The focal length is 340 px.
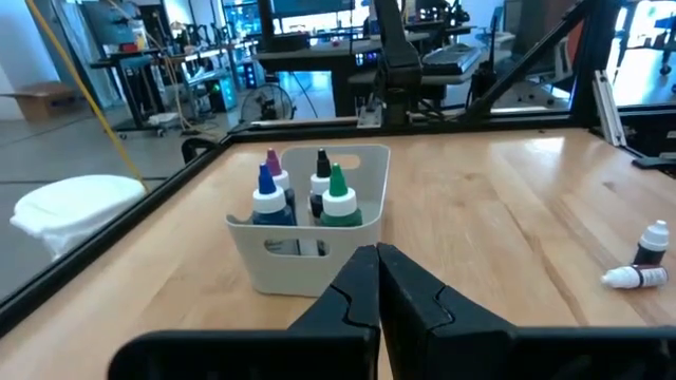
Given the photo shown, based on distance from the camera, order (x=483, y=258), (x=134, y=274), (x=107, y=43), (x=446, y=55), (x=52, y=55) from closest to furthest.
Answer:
(x=483, y=258) → (x=134, y=274) → (x=446, y=55) → (x=107, y=43) → (x=52, y=55)

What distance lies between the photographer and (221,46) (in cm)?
401.8

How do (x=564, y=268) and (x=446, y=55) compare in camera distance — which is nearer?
(x=564, y=268)

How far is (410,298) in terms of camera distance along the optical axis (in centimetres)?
7.0

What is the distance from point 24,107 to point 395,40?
238.06 inches

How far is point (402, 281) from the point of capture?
0.257 feet

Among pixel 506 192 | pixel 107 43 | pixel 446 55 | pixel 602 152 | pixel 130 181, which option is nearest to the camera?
pixel 506 192

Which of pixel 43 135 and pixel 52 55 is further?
pixel 52 55

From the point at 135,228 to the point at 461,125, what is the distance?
60.9 centimetres

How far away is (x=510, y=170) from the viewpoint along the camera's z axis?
0.521 meters

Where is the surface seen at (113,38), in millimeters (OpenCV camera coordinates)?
(-2357, -1612, 3513)

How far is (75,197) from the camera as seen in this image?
1.124 meters

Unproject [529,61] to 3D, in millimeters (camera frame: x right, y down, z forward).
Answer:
(358, -250, 643)

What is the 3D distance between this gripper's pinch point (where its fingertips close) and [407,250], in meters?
0.267

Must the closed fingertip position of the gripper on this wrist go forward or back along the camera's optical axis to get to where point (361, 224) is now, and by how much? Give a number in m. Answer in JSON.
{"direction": "forward", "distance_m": 0.175}

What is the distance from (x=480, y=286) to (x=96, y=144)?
4.497 meters

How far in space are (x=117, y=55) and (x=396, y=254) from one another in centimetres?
421.0

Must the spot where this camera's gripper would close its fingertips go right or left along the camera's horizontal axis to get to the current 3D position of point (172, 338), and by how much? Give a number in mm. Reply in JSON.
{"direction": "left", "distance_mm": 28}

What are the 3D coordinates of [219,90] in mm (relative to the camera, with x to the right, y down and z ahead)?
(-1480, -1260, 4149)

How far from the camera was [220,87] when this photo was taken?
4.144 m

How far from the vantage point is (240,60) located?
4372 millimetres

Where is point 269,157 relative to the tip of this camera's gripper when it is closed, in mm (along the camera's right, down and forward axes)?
(-74, -52, 201)

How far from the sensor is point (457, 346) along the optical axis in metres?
0.050

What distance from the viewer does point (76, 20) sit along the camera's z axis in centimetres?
353.4

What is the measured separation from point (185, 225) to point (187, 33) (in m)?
4.096

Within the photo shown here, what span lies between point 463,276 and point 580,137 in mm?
471

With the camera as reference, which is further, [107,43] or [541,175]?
[107,43]
